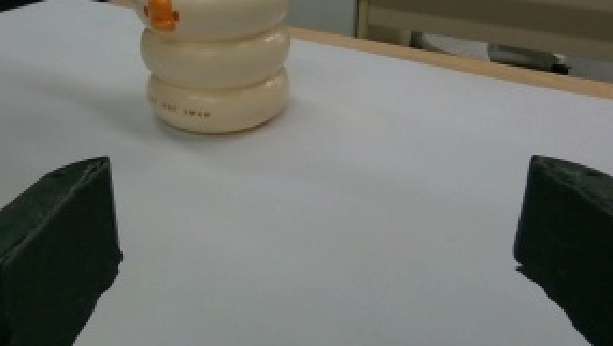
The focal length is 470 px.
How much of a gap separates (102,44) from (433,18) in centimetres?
120.4

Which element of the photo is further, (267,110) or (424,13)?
(424,13)

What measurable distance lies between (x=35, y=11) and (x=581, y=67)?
1519 mm

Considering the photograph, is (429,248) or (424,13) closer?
(429,248)

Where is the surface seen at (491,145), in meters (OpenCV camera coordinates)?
(0.121, -0.019, 0.313)

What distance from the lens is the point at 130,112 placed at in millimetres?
339

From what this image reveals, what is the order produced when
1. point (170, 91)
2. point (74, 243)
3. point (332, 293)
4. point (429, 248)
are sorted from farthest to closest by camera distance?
point (170, 91) > point (429, 248) > point (332, 293) > point (74, 243)

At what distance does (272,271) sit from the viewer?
0.704 feet

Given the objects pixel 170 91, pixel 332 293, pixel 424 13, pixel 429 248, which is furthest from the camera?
pixel 424 13

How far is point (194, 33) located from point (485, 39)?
1328 millimetres

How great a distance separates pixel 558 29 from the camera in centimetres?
130.4

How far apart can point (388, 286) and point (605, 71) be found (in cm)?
153.3

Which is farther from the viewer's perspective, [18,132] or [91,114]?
[91,114]

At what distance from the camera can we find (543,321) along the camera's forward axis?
197 mm

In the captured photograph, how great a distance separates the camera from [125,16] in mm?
547

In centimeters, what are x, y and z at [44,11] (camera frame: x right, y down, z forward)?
(-33.2, -20.4, 55.9)

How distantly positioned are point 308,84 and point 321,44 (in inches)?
4.16

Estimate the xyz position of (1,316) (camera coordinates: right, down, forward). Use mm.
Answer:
(-40, 19, 60)

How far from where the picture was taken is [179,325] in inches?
7.40

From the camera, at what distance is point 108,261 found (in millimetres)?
89

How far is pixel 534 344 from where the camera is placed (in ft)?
0.618

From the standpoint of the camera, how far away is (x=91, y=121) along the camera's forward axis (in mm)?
327

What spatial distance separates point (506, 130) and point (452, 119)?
0.036m
